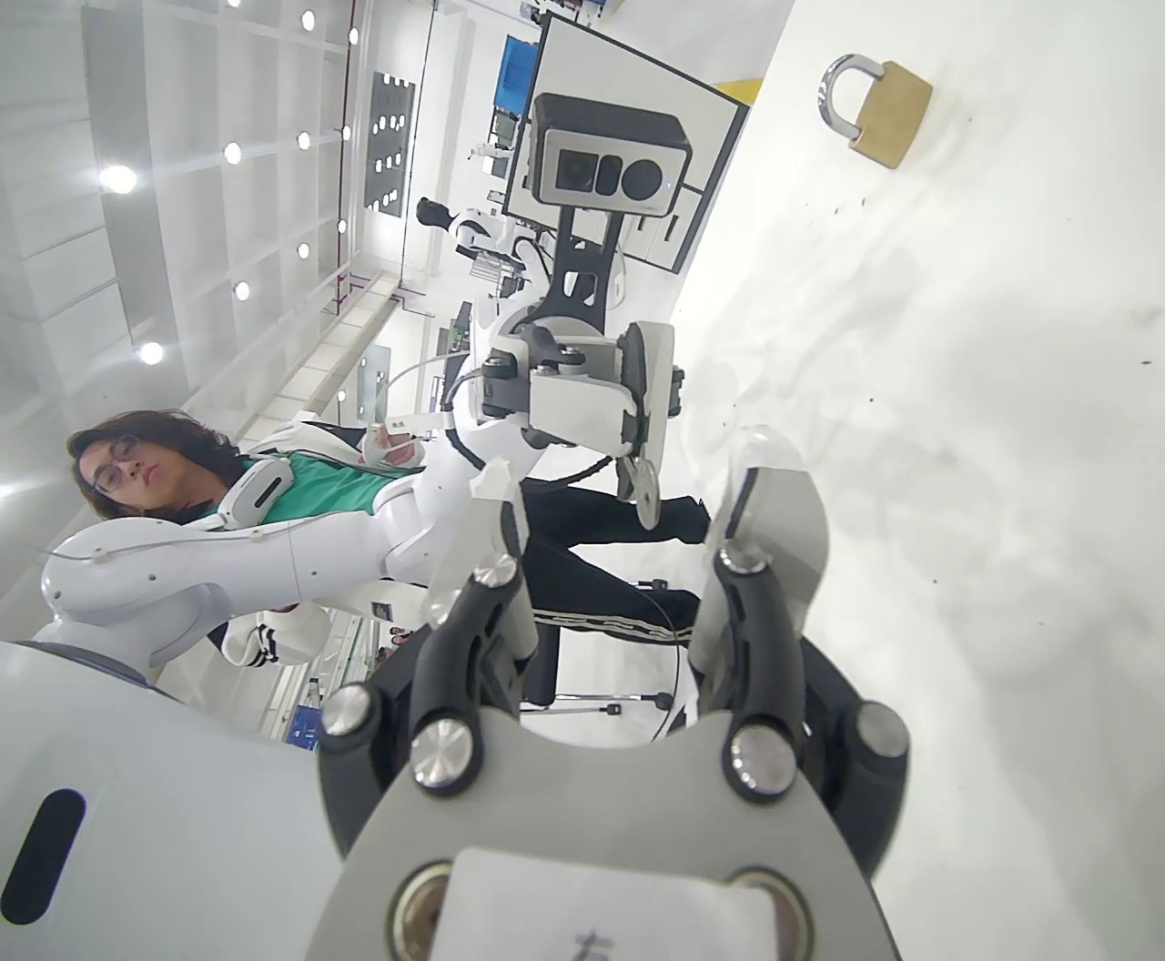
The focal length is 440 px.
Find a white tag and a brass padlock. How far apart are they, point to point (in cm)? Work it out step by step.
White tag: at (507, 905), depth ≈ 4.4 cm
Brass padlock: at (892, 111), depth ≈ 22.9 cm
Gap across the image ≈ 30.1 cm
Depth gap = 22.9 - 4.4 = 18.5 cm
Distance = √(gap across the image² + depth gap²) = √(30.1² + 18.5²) = 35.3 cm
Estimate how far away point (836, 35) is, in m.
0.305
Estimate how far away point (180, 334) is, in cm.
368.0
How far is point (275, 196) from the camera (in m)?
4.213
